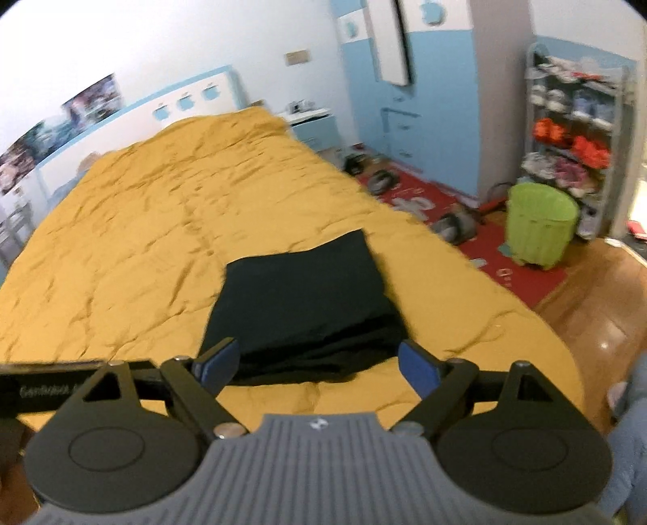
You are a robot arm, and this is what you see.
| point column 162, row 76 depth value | 157 centimeters |
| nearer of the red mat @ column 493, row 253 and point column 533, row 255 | point column 533, row 255 |
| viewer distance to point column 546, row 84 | 99 centimeters |
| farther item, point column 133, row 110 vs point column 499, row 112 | point column 133, row 110 |
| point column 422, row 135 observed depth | 168 centimeters |
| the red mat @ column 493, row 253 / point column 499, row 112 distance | 74 centimeters |
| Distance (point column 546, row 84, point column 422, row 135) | 86 centimeters |
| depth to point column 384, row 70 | 156 centimeters |
